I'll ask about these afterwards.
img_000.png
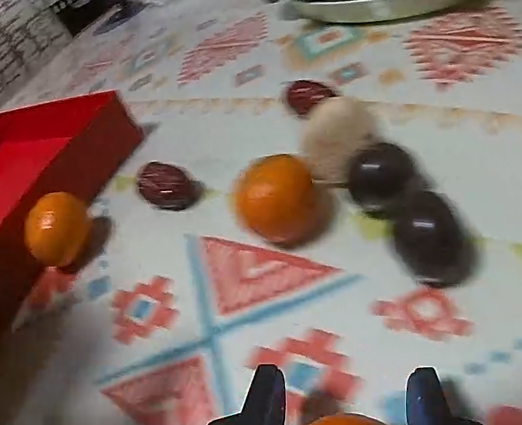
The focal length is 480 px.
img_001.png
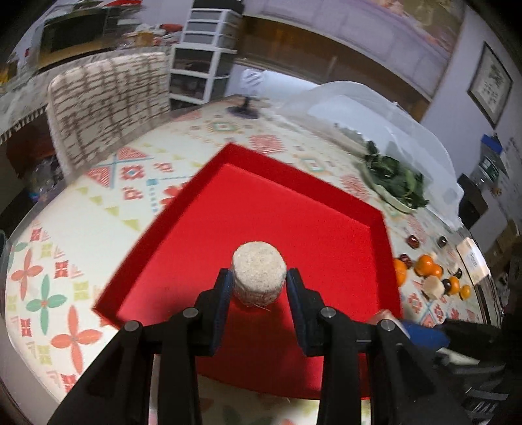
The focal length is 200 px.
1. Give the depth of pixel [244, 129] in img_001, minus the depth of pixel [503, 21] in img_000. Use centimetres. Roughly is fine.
12
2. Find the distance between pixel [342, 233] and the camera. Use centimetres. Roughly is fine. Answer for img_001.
24
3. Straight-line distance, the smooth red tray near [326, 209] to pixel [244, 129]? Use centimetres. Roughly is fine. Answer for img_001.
23
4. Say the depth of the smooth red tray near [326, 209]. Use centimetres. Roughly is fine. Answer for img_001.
26
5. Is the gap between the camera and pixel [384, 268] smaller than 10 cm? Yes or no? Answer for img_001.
no
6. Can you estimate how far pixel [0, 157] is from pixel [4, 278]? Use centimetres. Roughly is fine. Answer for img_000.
22
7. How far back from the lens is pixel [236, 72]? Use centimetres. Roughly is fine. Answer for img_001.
122
